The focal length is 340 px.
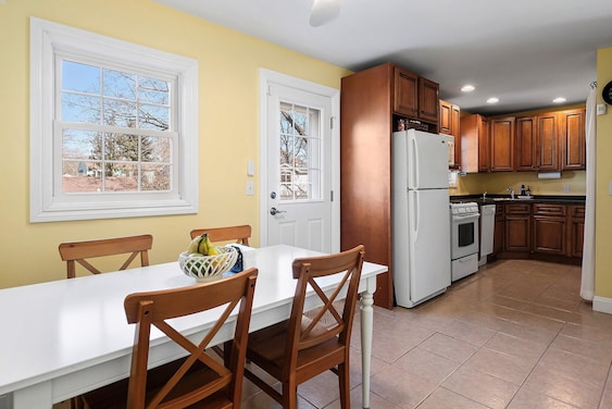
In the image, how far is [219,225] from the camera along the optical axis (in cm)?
269

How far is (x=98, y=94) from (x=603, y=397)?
11.4 ft

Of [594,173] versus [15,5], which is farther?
[594,173]

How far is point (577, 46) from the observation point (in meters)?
3.10

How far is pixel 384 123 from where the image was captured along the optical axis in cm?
323

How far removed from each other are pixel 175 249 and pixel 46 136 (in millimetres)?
1038

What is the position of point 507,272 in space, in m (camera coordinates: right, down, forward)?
(2.67, 0.90, 4.55)

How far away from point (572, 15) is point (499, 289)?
2.67 meters

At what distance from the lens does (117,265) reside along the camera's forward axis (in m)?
2.21

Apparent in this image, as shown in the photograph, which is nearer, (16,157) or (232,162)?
(16,157)

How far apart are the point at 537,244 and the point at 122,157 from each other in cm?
560

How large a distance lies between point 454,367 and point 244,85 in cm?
259

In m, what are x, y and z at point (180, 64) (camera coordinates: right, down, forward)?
(-0.90, -1.00, 2.45)

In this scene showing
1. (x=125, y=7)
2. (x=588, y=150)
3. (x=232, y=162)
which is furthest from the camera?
(x=588, y=150)

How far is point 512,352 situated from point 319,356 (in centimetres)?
169

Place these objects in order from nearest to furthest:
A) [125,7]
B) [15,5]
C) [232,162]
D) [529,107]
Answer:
[15,5] → [125,7] → [232,162] → [529,107]

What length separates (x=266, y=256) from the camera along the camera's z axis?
2.05 m

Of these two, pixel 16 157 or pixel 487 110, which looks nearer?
pixel 16 157

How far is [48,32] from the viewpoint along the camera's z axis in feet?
6.35

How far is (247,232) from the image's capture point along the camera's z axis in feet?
7.62

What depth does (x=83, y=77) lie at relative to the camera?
2157 mm

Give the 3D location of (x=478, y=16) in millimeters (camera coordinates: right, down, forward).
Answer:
(1292, -1402, 2564)

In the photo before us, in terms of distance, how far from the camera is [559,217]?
4967 millimetres
